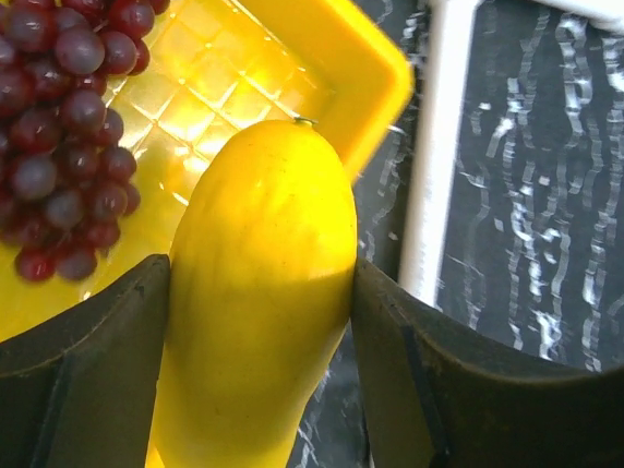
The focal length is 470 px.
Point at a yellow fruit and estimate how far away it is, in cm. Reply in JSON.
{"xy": [266, 238], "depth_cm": 12.2}
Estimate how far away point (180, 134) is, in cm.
27.5
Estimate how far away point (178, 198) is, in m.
0.278
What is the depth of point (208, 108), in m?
0.279
